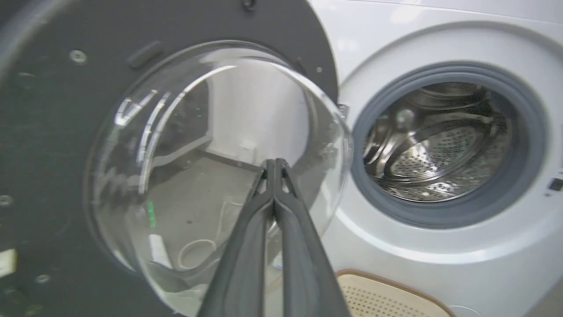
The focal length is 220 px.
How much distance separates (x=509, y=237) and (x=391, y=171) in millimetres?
407

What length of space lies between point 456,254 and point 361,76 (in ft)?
1.45

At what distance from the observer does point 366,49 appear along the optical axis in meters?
0.38

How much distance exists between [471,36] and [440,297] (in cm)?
56.3

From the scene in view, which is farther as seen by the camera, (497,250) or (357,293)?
(357,293)

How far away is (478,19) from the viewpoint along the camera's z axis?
1.033 ft

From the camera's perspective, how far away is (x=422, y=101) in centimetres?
66.9

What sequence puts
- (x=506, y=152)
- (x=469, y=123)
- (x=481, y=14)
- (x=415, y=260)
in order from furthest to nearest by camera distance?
(x=469, y=123), (x=415, y=260), (x=506, y=152), (x=481, y=14)

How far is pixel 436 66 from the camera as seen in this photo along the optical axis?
36.6 cm

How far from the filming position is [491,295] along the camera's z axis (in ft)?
1.46

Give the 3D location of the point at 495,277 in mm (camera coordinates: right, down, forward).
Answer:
(461, 264, 429)

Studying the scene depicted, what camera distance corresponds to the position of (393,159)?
78.6cm

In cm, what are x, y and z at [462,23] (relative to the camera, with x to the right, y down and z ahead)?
(29.4, -20.9, 32.7)

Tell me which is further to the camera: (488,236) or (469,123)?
(469,123)

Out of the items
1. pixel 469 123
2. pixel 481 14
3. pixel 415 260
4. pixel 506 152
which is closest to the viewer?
pixel 481 14

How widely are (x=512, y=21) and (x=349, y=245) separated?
521 millimetres

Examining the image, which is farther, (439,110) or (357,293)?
(439,110)

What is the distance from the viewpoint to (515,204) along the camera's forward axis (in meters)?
0.39

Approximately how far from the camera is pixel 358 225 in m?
0.52

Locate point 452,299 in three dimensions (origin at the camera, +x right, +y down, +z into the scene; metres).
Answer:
(0.409, 0.344, 0.484)

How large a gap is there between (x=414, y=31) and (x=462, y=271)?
0.51 meters

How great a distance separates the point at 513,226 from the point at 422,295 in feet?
0.82

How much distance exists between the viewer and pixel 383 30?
35.9 cm
